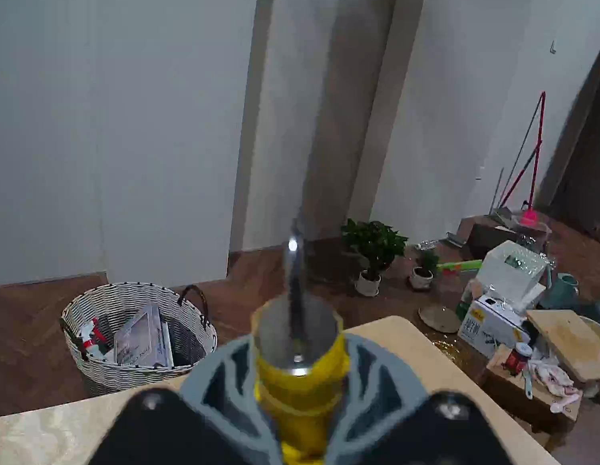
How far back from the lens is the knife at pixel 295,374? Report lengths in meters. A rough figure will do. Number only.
0.08
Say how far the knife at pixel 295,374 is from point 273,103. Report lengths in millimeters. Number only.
1711
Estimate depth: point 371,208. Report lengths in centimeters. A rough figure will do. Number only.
206
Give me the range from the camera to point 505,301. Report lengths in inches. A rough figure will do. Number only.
64
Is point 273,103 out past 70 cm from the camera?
yes
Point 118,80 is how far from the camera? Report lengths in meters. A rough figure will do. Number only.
1.16
